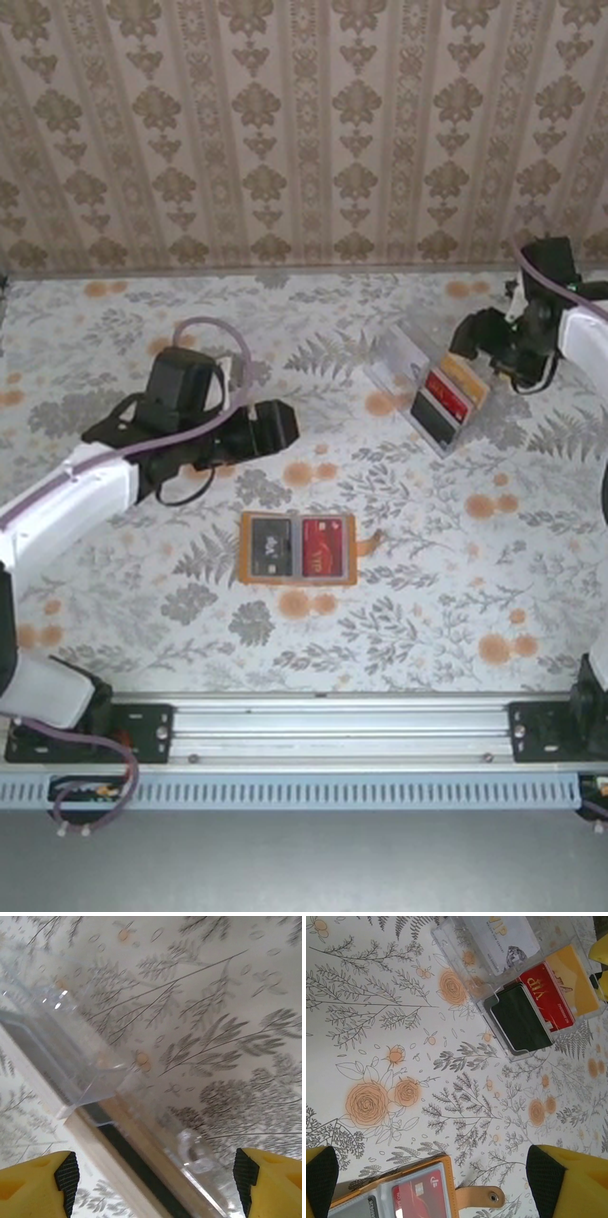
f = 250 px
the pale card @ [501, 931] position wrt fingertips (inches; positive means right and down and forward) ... (3.2, -3.5, 9.6)
